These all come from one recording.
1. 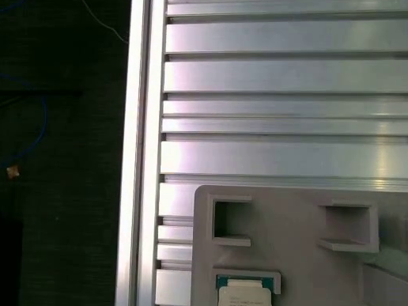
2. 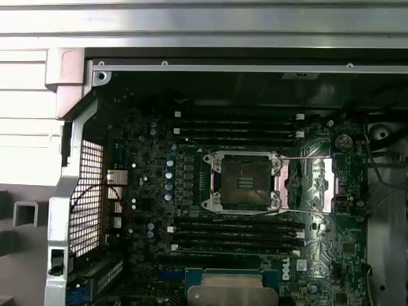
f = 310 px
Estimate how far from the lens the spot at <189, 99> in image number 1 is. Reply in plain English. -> Maybe 30.6 centimetres.
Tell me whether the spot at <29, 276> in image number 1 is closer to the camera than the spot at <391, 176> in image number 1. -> No
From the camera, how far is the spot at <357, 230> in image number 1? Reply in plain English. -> It's 25.6 centimetres away.
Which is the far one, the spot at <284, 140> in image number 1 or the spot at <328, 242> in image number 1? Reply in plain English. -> That's the spot at <284, 140> in image number 1.
